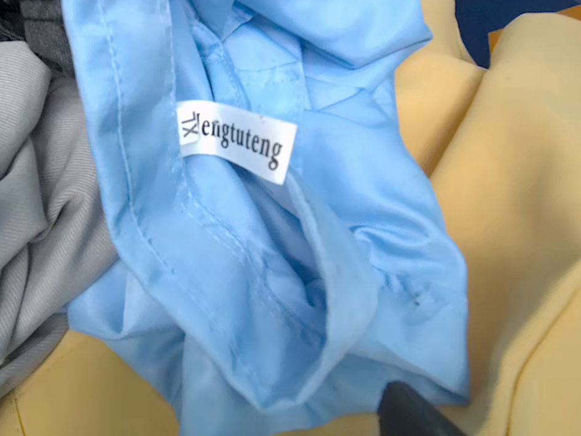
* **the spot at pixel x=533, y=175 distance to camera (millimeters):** 183
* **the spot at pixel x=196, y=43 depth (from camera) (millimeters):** 140
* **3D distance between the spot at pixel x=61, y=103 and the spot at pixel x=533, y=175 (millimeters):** 177
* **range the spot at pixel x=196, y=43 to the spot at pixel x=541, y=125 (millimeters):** 137
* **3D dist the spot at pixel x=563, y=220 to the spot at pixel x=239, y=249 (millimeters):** 110
